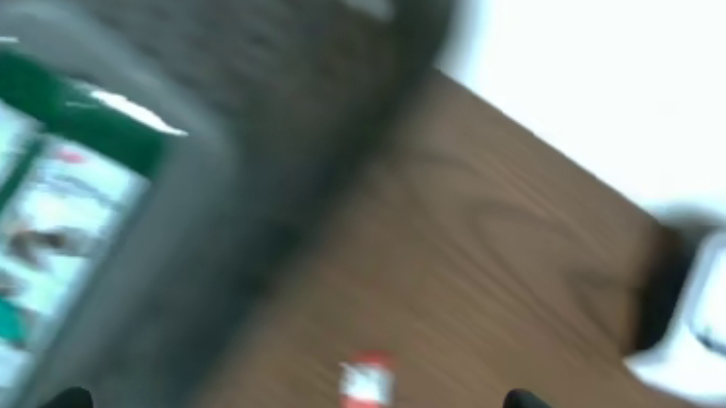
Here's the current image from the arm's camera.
Depth estimate for the spot at x=482, y=105, please. (in inches) Format: JSON -> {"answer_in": 23.4}
Give me the depth of the spot at x=558, y=306. (in inches) Format: JSON -> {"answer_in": 22.2}
How far away from the viewer does the spot at x=713, y=191 sit (inches)? Format: JSON -> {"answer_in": 22.5}
Distance of the spot at x=264, y=397 from the lens (inches)? Format: JSON -> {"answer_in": 17.9}
What's the length of the vector from the spot at x=474, y=183 to the spot at x=558, y=306 (inches)? Format: JSON -> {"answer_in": 5.0}
Which sits in front relative to the camera, the spot at x=474, y=183 or the spot at x=631, y=39? Format: JSON -> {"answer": "spot at x=631, y=39"}
